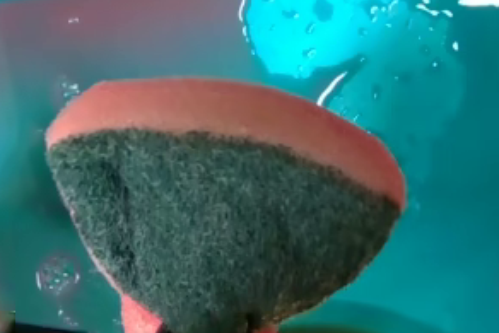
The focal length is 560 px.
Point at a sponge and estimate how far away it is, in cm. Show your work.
Pixel: (231, 188)
Opposite edges: (155, 81), (310, 306)
Size in pixels = sqrt((310 - 155)^2 + (306 - 81)^2) = 273 px
Real size ≈ 4.4 cm
Depth = focal length * real size / size in pixels = 560 * 4.4 / 273 = 9.0 cm
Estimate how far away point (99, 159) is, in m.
0.086
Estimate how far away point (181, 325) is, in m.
0.083
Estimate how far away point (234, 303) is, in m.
0.083
